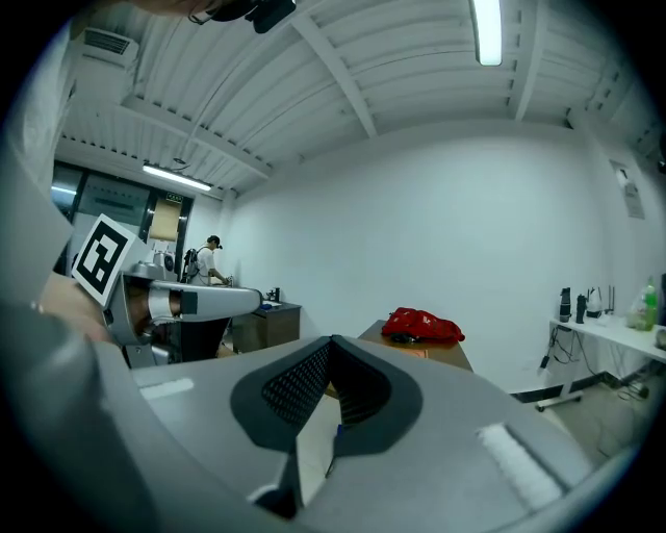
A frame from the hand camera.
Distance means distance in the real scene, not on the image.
> From point <364, 203>, how far is point <474, 299>? A rough figure will do. Use a full sentence.
distance from point <364, 203> to point <474, 299> is roughly 4 ft
> Depth of point <218, 232> from the viewer? A rough figure will do. Use a full sentence.
From the viewpoint of this photo, point <218, 232> is 9 ft away.
> Estimate the true distance between point <241, 201> and point <218, 232>. A rough figure will do. Use a full sentence.
The Euclidean distance from point <241, 201> to point <218, 232> measures 3 ft.
